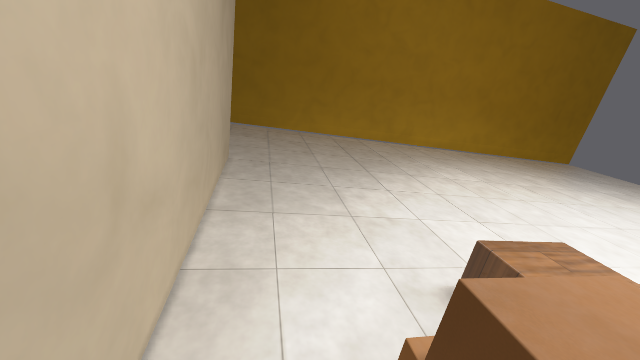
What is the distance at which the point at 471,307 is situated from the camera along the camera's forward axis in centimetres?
52.7

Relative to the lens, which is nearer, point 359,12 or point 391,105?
point 359,12

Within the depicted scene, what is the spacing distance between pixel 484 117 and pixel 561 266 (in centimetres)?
577.4

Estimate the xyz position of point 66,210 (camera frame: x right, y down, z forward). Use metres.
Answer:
(-0.431, 0.052, 0.443)

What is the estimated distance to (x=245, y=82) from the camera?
15.265 feet

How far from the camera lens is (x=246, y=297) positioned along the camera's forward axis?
3.686 feet

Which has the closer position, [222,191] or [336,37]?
[222,191]

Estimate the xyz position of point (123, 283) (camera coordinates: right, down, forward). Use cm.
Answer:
(-50.5, 26.6, 66.9)

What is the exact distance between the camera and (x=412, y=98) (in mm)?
5384

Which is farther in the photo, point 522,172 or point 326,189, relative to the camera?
point 522,172

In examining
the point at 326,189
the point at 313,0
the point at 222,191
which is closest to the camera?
the point at 222,191

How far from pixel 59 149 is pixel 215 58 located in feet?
4.865

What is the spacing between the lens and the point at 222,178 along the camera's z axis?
2299 millimetres

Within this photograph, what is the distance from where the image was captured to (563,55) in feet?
18.746

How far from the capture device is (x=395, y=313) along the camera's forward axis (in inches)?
46.19

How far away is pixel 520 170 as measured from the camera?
496.6cm

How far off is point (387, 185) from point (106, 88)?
2.612 metres

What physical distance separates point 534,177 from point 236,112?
543.7cm

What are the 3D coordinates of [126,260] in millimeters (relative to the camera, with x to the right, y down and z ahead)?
(-502, 209, 675)

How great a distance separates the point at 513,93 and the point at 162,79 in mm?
7123

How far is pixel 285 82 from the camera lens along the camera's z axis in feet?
15.699

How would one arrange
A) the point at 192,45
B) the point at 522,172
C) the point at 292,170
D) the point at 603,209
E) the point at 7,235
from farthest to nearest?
the point at 522,172 > the point at 603,209 > the point at 292,170 > the point at 192,45 > the point at 7,235

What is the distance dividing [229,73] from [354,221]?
5.833 feet
